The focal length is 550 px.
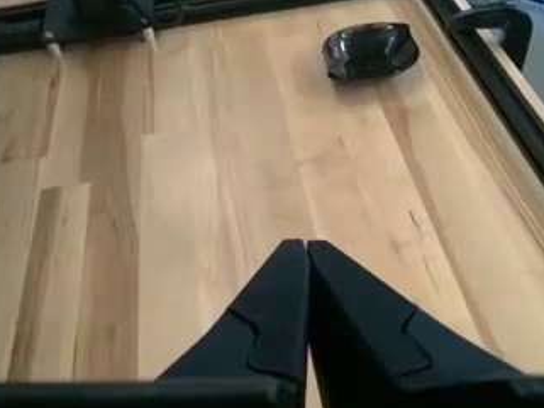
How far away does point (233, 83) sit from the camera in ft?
1.784

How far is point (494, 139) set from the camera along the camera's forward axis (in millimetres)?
470

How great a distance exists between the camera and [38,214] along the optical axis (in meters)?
0.454

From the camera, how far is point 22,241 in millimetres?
437

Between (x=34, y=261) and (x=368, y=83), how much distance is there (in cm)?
33.7

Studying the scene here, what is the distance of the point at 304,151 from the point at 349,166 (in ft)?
0.141

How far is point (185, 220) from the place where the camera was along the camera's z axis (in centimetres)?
43.9

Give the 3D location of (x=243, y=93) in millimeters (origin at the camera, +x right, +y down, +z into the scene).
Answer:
(-28, -108, 533)

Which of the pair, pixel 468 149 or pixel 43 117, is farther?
pixel 43 117

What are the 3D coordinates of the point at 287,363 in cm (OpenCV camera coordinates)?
(0.2, 1.7, 6.2)

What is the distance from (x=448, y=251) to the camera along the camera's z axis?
1.324ft

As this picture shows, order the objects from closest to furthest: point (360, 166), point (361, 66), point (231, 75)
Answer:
1. point (360, 166)
2. point (361, 66)
3. point (231, 75)

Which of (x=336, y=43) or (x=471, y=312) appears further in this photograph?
(x=336, y=43)

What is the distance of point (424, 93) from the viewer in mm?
512

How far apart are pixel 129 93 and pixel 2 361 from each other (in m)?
0.281

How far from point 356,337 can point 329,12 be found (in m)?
0.593

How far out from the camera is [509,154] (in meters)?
0.457

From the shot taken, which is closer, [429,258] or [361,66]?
[429,258]

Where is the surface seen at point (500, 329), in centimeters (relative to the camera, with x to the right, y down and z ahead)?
(14.8, 8.1, 36.4)

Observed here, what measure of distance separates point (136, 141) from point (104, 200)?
7.2 centimetres

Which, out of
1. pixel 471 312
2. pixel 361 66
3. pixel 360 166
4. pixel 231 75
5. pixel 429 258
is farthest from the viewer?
pixel 231 75

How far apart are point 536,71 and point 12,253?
185.6 cm

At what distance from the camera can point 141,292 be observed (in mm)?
402
